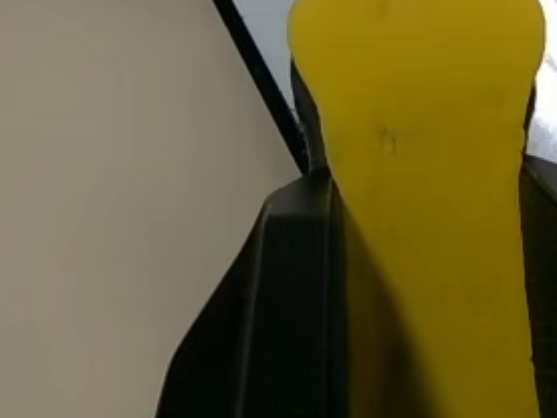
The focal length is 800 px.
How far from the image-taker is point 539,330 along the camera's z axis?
3.44 inches

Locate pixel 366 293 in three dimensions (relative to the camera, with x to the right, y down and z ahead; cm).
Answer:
(1.0, 1.0, 9.4)

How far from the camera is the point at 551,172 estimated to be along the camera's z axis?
9.0 cm

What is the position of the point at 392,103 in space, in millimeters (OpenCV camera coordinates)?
(14, -13, 96)

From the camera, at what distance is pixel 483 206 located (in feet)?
0.302

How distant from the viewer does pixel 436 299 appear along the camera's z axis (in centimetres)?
9.3

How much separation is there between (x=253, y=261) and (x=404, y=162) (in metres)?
0.026

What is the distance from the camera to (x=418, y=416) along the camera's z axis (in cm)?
9.3

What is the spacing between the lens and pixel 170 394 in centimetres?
6.8

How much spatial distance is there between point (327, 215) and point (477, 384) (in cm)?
2.8

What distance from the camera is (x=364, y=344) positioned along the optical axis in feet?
0.308

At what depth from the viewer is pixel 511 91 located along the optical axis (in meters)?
0.095

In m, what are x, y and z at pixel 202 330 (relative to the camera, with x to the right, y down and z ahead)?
(-0.006, 0.010, 0.072)

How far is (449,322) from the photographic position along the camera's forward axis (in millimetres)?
92
